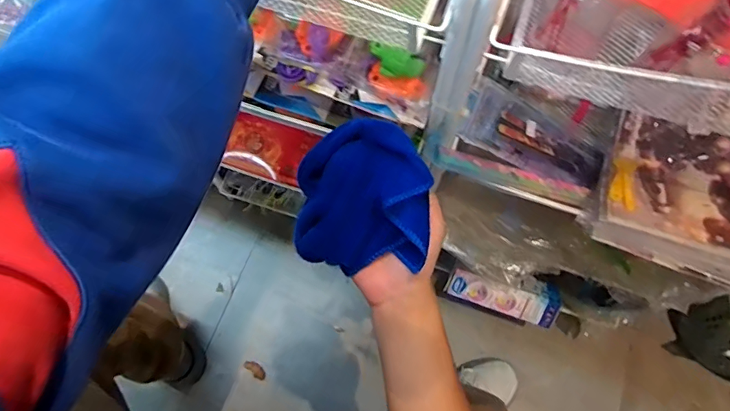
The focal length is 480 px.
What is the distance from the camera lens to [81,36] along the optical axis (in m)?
0.25

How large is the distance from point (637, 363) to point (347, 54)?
2.869ft

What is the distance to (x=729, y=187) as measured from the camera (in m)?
0.52

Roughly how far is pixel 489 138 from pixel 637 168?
170 mm

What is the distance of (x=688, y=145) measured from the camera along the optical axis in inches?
21.92

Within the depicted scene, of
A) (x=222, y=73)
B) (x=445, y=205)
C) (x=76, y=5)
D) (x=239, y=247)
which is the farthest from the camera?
(x=239, y=247)

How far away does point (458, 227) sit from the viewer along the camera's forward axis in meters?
0.66

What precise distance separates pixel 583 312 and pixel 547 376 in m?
0.17

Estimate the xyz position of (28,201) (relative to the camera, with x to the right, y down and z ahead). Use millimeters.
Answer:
(-160, -2, 229)

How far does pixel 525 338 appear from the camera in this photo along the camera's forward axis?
100.8cm

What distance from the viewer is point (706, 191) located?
525mm

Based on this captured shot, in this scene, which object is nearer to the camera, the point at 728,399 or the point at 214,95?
the point at 214,95

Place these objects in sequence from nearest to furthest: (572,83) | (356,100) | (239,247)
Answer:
(572,83) < (356,100) < (239,247)

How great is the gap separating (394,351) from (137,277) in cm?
23.2

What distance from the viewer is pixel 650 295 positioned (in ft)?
2.11

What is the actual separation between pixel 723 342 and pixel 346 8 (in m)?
0.98

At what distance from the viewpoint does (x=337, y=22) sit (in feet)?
1.45

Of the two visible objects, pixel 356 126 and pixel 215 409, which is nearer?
pixel 356 126

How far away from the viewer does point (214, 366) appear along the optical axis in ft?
3.02

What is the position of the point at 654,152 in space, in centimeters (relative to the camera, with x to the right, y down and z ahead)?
(33.7, -6.2, 56.2)

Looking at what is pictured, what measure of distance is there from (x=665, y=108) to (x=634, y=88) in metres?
0.03

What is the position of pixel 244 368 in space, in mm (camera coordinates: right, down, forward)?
(-231, 312, 924)

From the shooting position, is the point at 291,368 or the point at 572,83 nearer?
the point at 572,83
